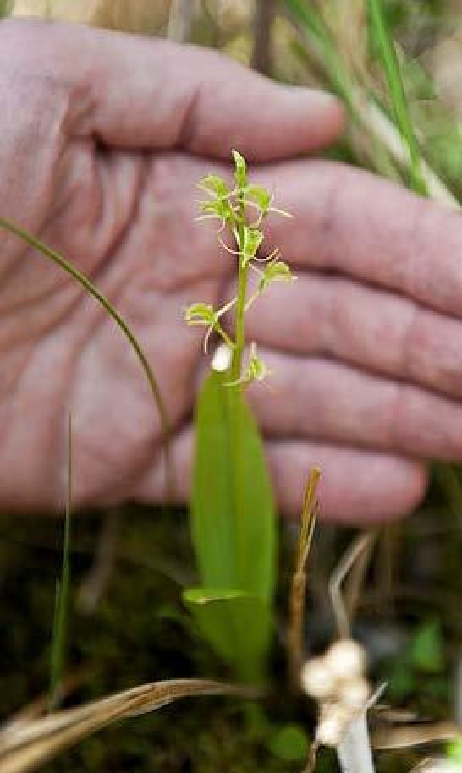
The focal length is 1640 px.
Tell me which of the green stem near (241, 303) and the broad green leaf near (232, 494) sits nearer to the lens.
the green stem
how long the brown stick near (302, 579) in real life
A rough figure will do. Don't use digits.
five centimetres
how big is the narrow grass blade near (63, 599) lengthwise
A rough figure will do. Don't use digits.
six centimetres
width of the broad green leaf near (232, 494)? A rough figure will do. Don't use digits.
two centimetres
